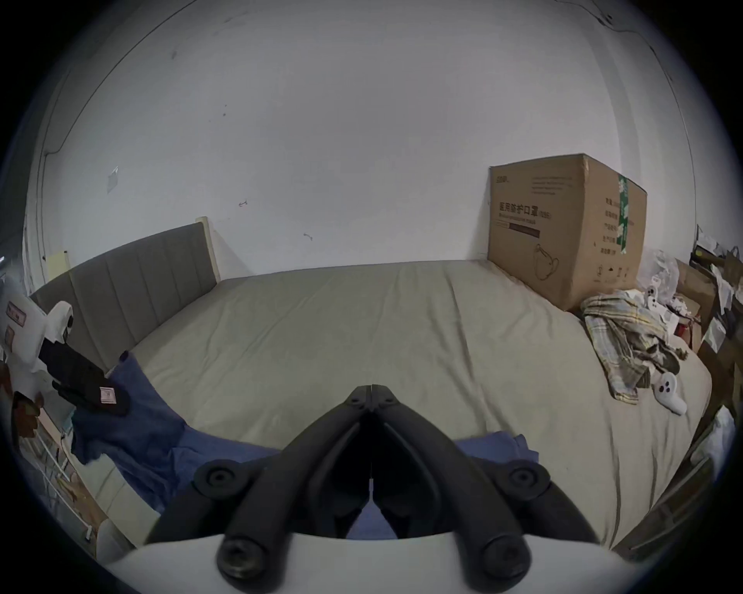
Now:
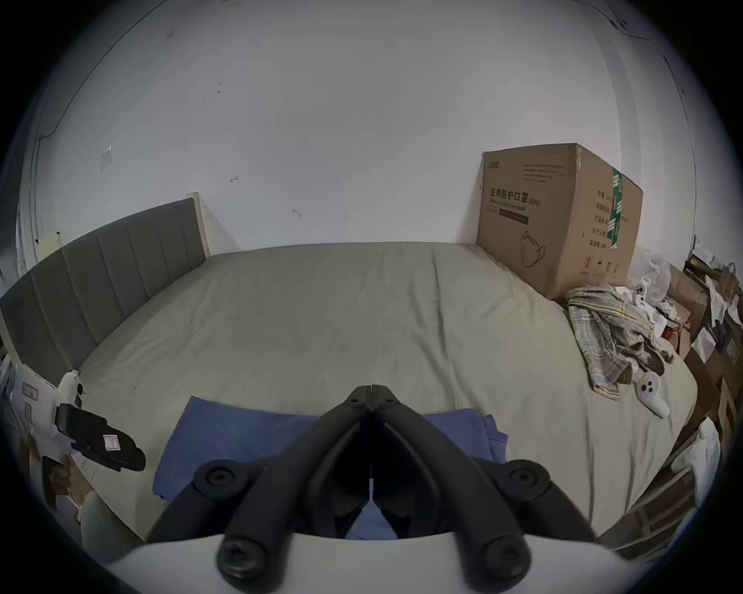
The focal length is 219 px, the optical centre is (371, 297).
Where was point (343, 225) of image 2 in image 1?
[355, 247]
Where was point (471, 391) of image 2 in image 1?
[501, 413]
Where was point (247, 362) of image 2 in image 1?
[271, 394]
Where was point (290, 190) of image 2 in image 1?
[301, 213]
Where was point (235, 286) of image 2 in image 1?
[250, 313]
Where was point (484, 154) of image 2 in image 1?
[491, 169]
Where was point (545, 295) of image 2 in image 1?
[560, 307]
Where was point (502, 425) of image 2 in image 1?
[532, 443]
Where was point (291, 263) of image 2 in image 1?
[305, 287]
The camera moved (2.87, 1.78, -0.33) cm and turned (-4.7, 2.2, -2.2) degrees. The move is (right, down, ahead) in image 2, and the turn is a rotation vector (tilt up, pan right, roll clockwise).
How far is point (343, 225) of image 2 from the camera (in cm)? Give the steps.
In image 1: (355, 247)
Lens distortion: small
With the camera's turn undone = (355, 247) rotated by (4.7, -2.2, 2.2) degrees = (348, 227)
Shift in x = 348 - 343 = 5 px, too small to triangulate
Depth ~ 102.4 cm
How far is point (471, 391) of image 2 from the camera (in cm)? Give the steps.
In image 1: (501, 413)
Lens distortion: too large to triangulate
Depth ~ 29.6 cm
